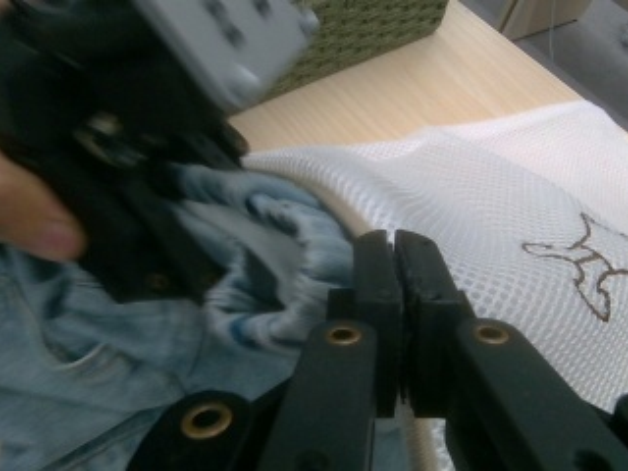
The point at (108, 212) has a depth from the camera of 14 cm.
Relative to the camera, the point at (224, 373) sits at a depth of 21 cm.
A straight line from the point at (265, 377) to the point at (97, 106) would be 14 cm long.
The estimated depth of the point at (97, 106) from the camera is 14 cm.
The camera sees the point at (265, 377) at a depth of 21 cm.
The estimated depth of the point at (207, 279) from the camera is 15 cm.
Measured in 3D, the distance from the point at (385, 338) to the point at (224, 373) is 16 cm.
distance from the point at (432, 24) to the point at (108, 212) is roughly 37 cm
